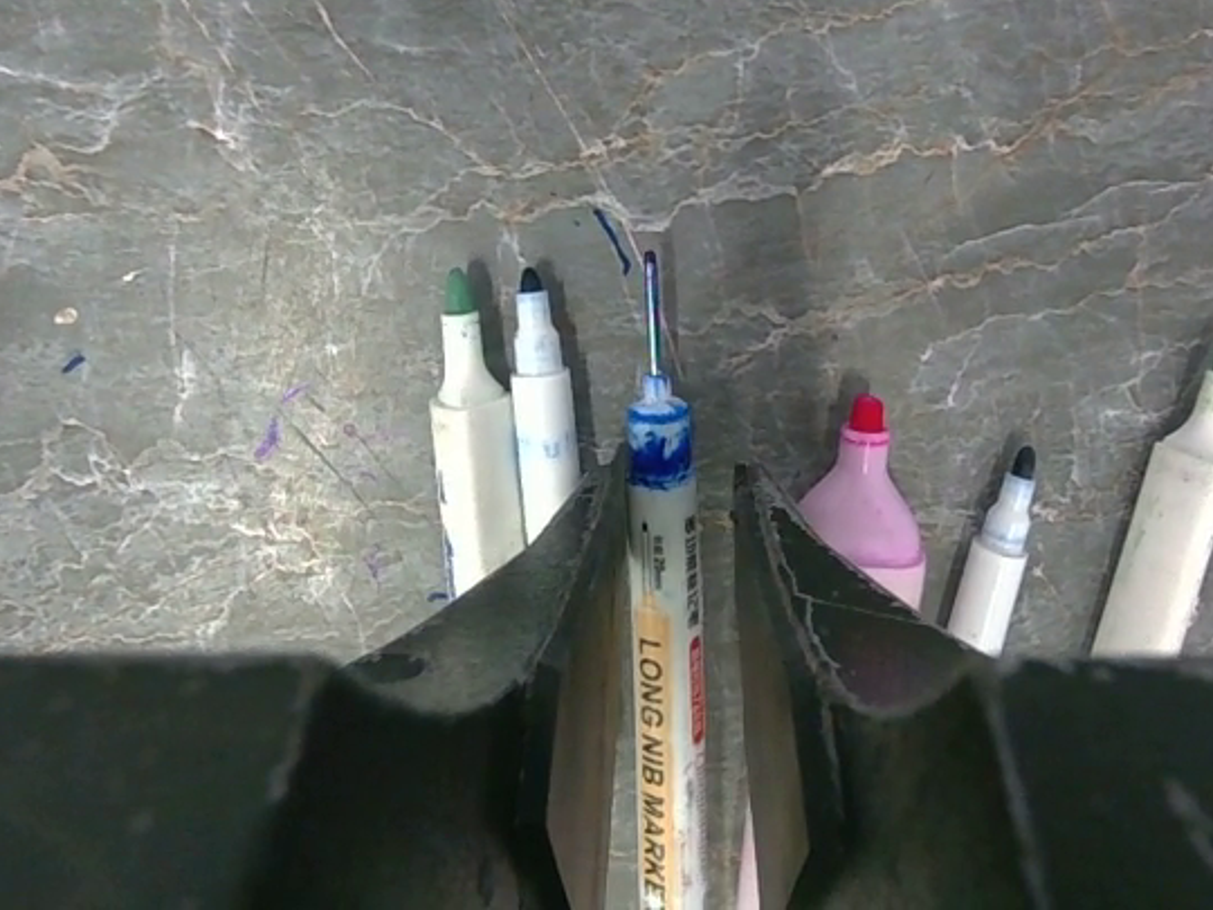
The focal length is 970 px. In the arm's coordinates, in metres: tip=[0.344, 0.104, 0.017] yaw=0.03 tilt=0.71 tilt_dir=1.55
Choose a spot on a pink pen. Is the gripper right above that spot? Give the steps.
Pink pen: at (859, 515)
Where the gripper would land: (681, 482)
Gap right in the picture ≈ 0.027 m
Gap up in the picture ≈ -0.004 m
Picture right, in the arm's axes = (cos(yaw), sin(yaw)) = (cos(0.03), sin(0.03)) = (1.000, 0.030)
Picture up, in the arm's axes = (-sin(yaw), cos(yaw)) = (-0.030, 1.000)
Move = gap right × picture right + gap up × picture up = 0.027 × (1.000, 0.030) + (-0.004) × (-0.030, 1.000) = (0.027, -0.003) m
New position = tip + move = (0.344, 0.104) + (0.027, -0.003) = (0.371, 0.101) m
Distance to move = √(0.027² + (-0.003)²) = 0.027 m
Lined up (within 0.02 m)? 0.027 ≥ 0.02, so no
